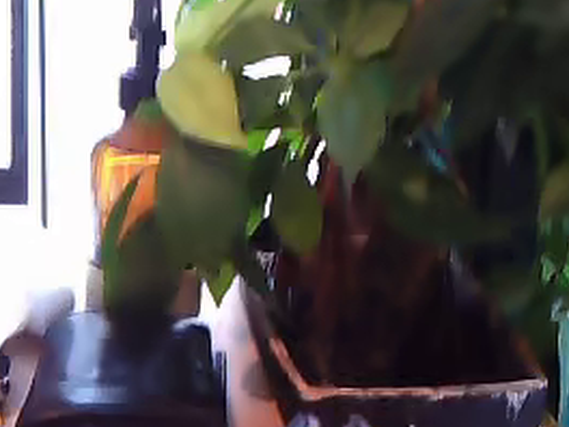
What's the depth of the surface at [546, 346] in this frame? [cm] 48.1 centimeters
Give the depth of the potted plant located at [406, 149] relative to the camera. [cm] 42.0 centimeters
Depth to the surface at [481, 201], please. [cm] 44.8 centimeters
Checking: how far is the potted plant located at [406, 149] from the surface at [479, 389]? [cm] 11.2 centimeters
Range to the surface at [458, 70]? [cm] 39.1 centimeters
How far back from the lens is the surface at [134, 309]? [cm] 51.7 centimeters
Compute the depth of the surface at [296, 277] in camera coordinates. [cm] 49.9 centimeters
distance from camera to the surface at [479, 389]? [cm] 43.2 centimeters
